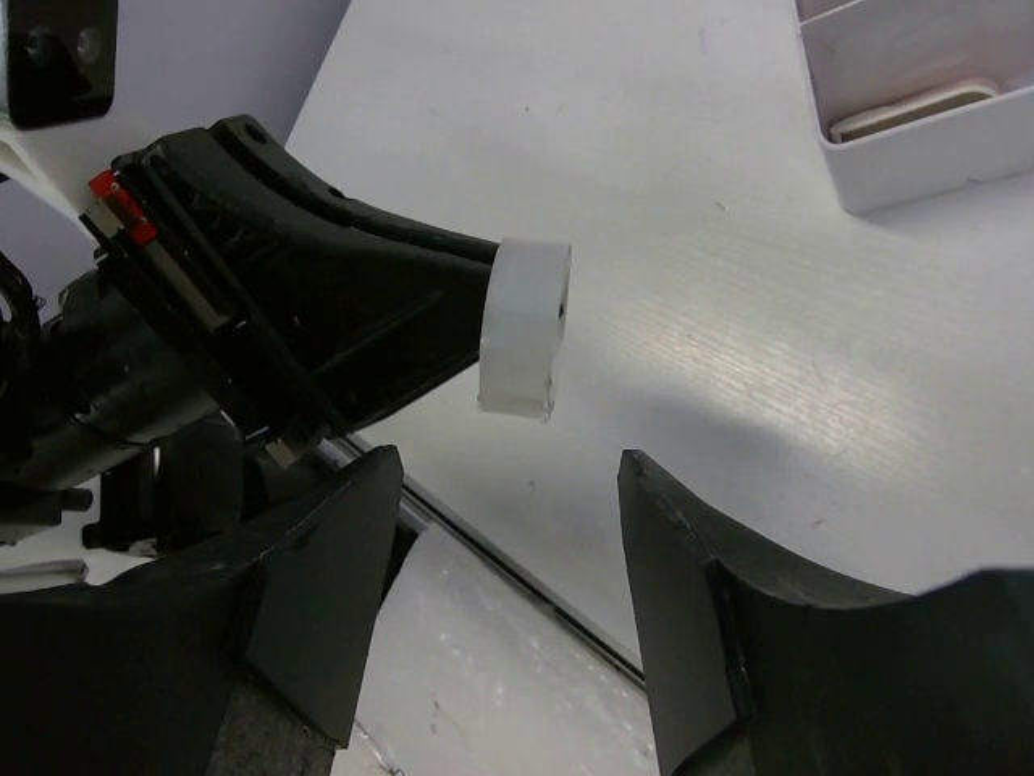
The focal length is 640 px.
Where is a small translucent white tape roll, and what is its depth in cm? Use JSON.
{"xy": [525, 303], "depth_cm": 17.9}
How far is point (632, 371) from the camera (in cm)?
36.6
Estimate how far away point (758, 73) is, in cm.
35.9
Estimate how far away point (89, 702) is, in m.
0.052
